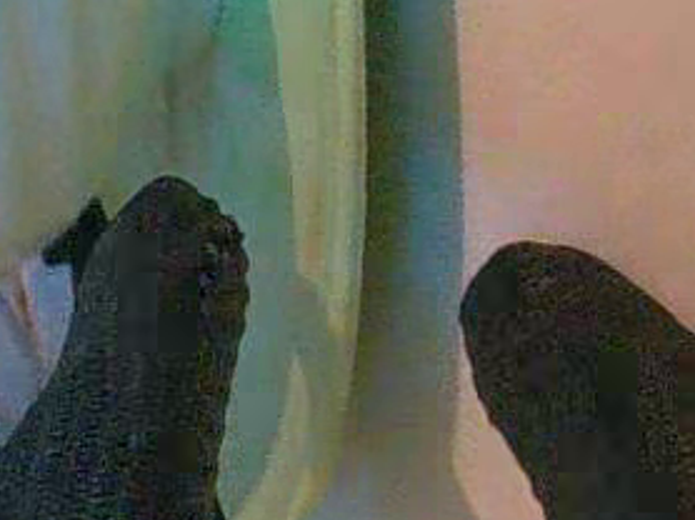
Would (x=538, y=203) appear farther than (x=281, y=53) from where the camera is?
No

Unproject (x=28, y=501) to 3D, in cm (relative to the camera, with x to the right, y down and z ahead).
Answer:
(-2.1, 1.6, 6.5)

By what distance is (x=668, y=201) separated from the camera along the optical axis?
8.7cm

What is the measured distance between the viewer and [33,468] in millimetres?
67

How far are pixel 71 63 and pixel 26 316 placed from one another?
318 millimetres

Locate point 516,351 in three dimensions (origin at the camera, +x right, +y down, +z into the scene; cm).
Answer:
(1.5, 0.8, 9.4)

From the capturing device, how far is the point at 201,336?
8.4 centimetres

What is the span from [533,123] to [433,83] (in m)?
0.018

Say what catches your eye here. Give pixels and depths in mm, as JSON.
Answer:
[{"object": "green plate", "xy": [291, 83], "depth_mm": 153}]

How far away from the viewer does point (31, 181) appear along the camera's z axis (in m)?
0.146

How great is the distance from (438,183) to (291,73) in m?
0.039

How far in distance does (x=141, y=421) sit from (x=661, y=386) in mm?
39

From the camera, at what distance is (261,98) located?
16.7 cm

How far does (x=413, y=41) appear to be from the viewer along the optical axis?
0.120 metres

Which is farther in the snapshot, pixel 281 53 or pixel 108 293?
pixel 281 53

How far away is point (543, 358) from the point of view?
0.296 feet

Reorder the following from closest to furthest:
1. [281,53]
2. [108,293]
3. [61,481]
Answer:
[61,481] → [108,293] → [281,53]

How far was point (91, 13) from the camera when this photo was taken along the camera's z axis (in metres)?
0.149
